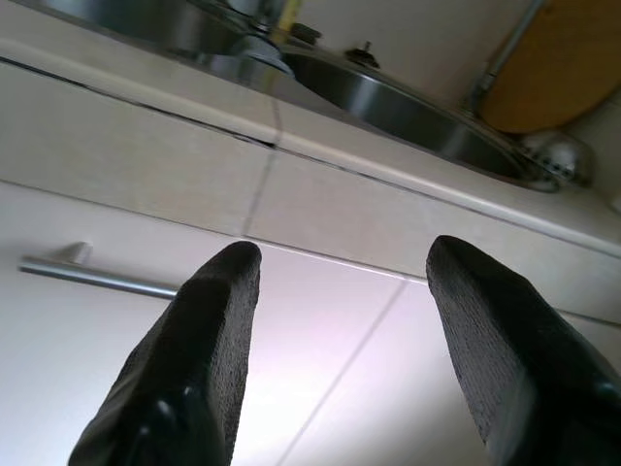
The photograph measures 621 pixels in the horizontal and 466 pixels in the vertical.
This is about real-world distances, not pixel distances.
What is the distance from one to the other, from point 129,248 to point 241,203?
8.6cm

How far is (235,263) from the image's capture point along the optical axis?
0.285 feet

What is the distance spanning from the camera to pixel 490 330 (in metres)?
0.07

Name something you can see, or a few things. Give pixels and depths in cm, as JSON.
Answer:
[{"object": "door handle", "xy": [87, 276], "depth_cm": 25.1}]

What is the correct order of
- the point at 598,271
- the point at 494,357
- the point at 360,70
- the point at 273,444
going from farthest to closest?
the point at 360,70 > the point at 273,444 > the point at 598,271 > the point at 494,357

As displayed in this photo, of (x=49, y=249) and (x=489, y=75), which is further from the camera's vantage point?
(x=489, y=75)

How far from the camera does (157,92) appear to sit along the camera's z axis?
214mm

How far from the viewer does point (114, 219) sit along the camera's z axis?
0.835 ft

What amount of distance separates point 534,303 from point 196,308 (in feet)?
0.19

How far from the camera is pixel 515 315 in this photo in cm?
6.6

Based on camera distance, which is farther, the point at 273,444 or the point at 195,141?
the point at 273,444

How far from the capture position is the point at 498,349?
66 mm

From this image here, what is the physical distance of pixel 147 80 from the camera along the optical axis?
222 millimetres

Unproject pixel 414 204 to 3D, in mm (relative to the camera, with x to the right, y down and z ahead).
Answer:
(74, -17, 278)

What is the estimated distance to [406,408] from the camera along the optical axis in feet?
1.50

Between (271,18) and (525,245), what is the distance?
1.649 ft

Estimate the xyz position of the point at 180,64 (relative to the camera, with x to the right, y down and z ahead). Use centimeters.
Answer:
(-9.1, -11.4, 27.3)

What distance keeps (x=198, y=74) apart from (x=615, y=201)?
0.55 m
